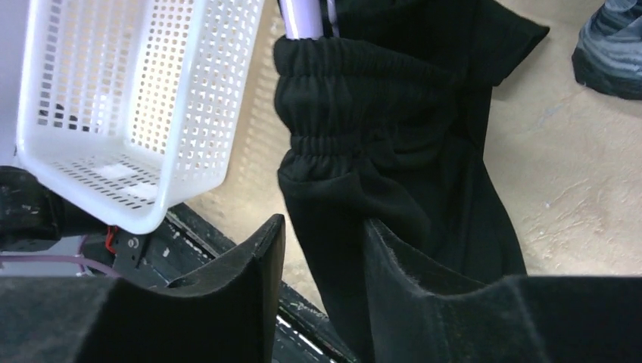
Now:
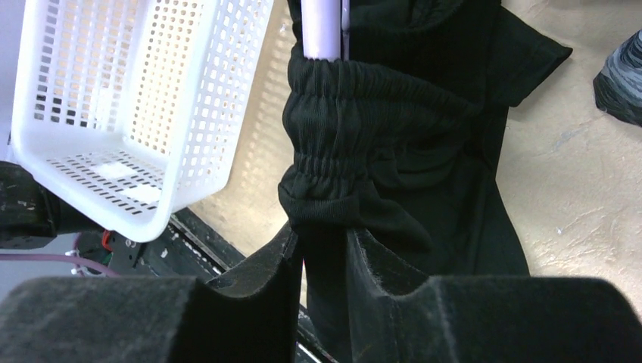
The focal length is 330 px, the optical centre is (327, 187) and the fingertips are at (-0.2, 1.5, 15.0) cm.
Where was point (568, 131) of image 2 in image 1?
[550, 107]
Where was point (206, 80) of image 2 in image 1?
[199, 76]
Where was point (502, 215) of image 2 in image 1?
[491, 193]
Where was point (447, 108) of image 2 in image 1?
[432, 81]
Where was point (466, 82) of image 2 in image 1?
[450, 59]
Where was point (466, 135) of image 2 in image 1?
[453, 114]
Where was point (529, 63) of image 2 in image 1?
[508, 43]
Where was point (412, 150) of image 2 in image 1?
[404, 128]
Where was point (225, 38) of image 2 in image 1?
[217, 36]
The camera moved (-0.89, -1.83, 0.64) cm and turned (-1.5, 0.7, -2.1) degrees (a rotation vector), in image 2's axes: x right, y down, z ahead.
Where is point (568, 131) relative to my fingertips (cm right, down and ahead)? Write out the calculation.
In image 1: (550, 107)
Lens distortion: small
With the camera's turn undone = (550, 107) rotated by (1.5, -0.7, 2.1) degrees = (548, 107)
Parallax in y = 107 − 131 = -24 px
Pixels from centre = 107 − 187 = -80 px
Depth = (focal length × move down − pixels from centre × move ahead) ÷ parallax = (330 × (-1.83) − (-80) × 0.64) ÷ (-24) = (-603.9 − (-51.2)) ÷ (-24) = -552.7 ÷ (-24) = 23.0 cm
Right of the camera ≈ 17.1 cm
Down from the camera ≈ -3.9 cm
From the fingertips = (right, down, depth) − fingertips = (17.1, -3.9, 23.0) − (-0.2, 1.5, 15.0) = (17.3, -5.4, 8.0) cm
Between the fingers? no
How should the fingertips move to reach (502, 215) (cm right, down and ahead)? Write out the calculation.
In image 1: (491, 193)
Lens distortion: small
With the camera's turn undone = (491, 193) rotated by (1.5, -0.7, 2.1) degrees = (486, 190)
Parallax in y = 190 − 215 = -25 px
Pixels from centre = 190 − 187 = 3 px
Depth = (focal length × move down − pixels from centre × move ahead) ÷ parallax = (330 × (-1.83) − 3 × 0.64) ÷ (-25) = (-603.9 − 1.92) ÷ (-25) = -605.82 ÷ (-25) = 24.2 cm
Right of the camera ≈ 13.0 cm
Down from the camera ≈ 2.1 cm
From the fingertips = (right, down, depth) − fingertips = (13.0, 2.1, 24.2) − (-0.2, 1.5, 15.0) = (13.2, 0.6, 9.2) cm
Between the fingers? no
